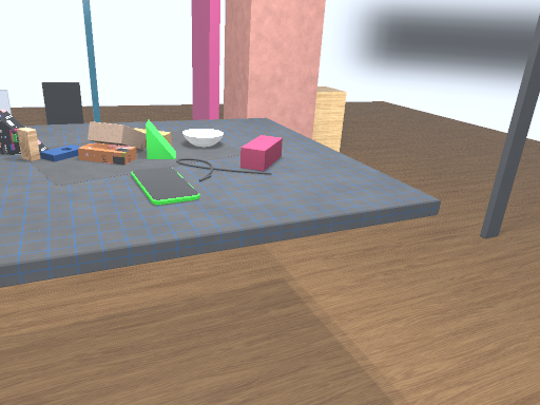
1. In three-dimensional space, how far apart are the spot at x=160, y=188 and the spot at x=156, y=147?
About 20 cm.
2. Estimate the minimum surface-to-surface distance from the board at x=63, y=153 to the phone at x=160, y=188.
About 17 cm.
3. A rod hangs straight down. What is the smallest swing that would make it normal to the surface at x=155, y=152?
About 90 degrees.
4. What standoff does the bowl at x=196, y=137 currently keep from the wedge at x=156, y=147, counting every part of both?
About 5 cm.
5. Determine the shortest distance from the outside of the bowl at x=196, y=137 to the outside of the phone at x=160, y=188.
About 17 cm.
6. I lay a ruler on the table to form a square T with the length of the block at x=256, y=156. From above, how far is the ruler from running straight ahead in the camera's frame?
About 72 degrees.
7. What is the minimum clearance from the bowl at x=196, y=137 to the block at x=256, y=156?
About 10 cm.
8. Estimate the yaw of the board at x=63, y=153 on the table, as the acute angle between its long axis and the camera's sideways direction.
About 63 degrees.
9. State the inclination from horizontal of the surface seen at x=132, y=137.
About 90 degrees.
